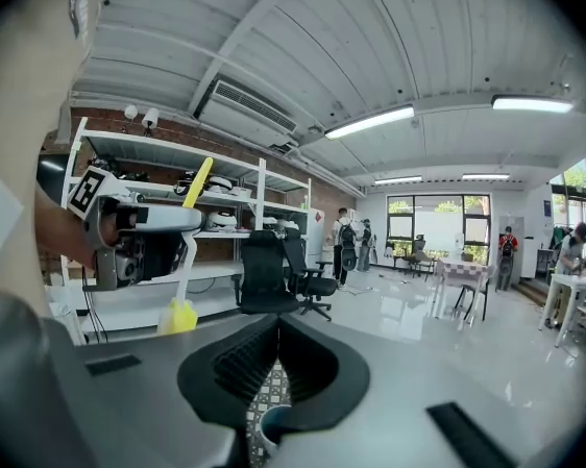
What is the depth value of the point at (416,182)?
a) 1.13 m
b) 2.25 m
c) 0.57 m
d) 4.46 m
d) 4.46 m
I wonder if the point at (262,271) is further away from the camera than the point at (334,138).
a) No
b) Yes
a) No
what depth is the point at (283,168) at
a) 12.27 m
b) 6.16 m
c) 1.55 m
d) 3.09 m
d) 3.09 m
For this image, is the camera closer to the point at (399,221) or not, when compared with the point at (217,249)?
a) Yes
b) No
b) No
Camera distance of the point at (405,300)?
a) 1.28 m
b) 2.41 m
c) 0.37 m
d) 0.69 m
b) 2.41 m
